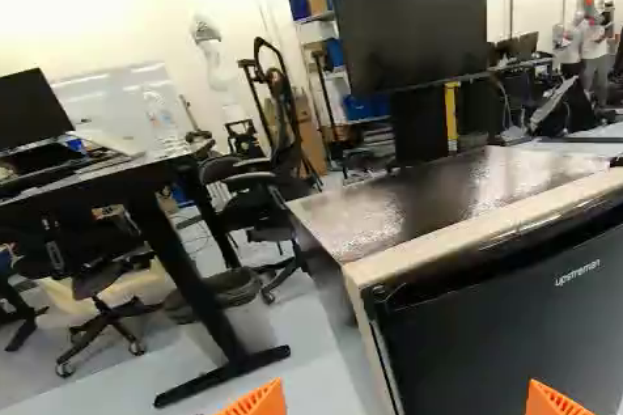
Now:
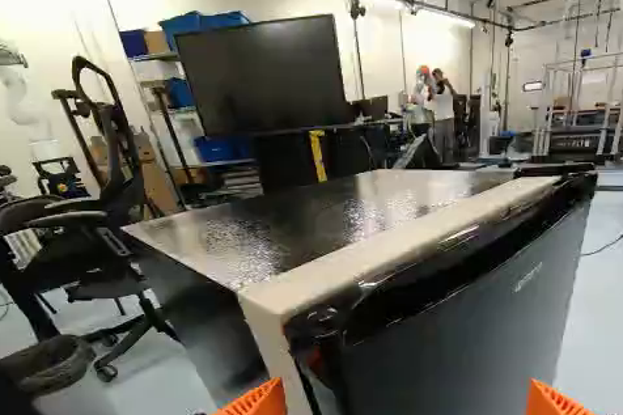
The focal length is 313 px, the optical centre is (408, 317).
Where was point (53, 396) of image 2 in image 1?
[234, 309]
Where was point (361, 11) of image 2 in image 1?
out of view
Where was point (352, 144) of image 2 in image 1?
[490, 92]
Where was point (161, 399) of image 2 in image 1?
[300, 324]
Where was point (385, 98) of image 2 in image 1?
[535, 35]
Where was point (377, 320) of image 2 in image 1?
[417, 295]
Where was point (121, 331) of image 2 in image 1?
[279, 268]
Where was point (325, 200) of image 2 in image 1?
[422, 186]
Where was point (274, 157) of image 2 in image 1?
[408, 113]
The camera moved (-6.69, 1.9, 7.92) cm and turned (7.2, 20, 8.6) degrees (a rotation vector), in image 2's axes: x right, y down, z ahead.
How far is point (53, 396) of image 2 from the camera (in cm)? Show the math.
Same point in image 1: (234, 309)
Lens distortion: too large to triangulate
Estimated depth ≈ 85.4 cm
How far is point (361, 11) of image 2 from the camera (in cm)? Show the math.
Same point in image 1: out of view, so can't triangulate
Estimated depth ≈ 457.6 cm
